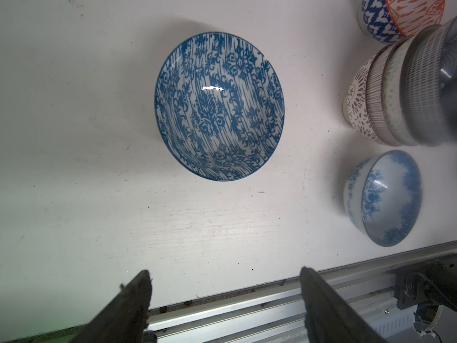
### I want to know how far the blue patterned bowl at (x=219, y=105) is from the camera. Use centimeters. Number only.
21.2

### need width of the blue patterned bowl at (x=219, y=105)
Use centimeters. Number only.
11.6

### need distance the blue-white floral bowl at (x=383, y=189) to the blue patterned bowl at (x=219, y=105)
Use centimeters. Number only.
27.8

